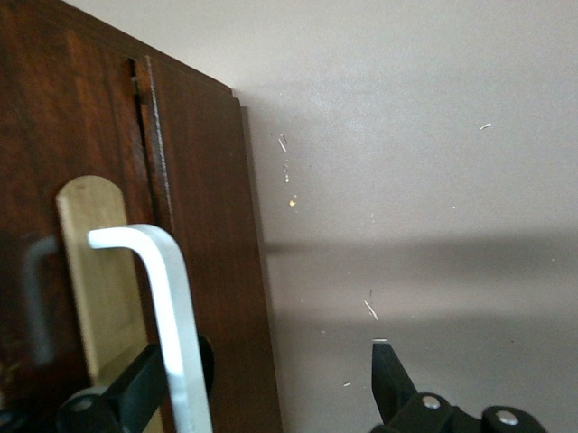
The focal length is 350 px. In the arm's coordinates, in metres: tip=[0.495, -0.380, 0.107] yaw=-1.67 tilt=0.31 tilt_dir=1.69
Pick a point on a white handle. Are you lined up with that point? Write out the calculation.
White handle: at (151, 243)
Going straight down, the gripper lands at: (321, 278)
Offset right in the image ~ -0.031 m
Offset up in the image ~ 0.059 m
Image right, in the arm's axes = (cos(yaw), sin(yaw)) = (cos(-1.67), sin(-1.67)) = (-0.099, -0.995)
Image up, in the arm's axes = (-sin(yaw), cos(yaw)) = (0.995, -0.099)
Move = offset right * image right + offset up * image up = -0.031 * (-0.099, -0.995) + 0.059 * (0.995, -0.099) = (0.062, 0.025) m
Target = tip + move = (0.495, -0.380) + (0.062, 0.025) = (0.557, -0.355) m
Length of the move = sqrt(0.062**2 + 0.025**2) = 0.067 m
Lined up (within 0.02 m)? 0.067 >= 0.02, so no
